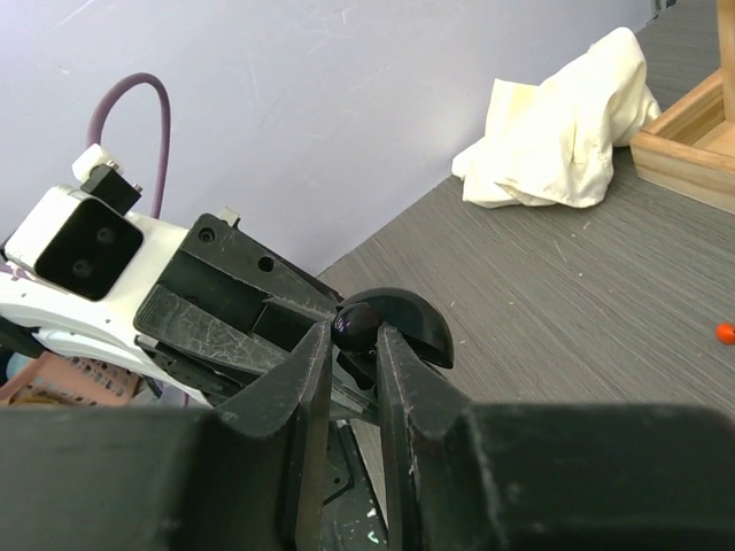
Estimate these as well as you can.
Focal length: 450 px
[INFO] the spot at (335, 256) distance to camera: 78 cm.
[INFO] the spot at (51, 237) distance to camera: 19 cm.
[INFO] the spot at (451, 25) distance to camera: 63 cm.
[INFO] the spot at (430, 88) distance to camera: 67 cm.
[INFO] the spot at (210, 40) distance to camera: 56 cm.
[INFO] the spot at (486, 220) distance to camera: 58 cm.
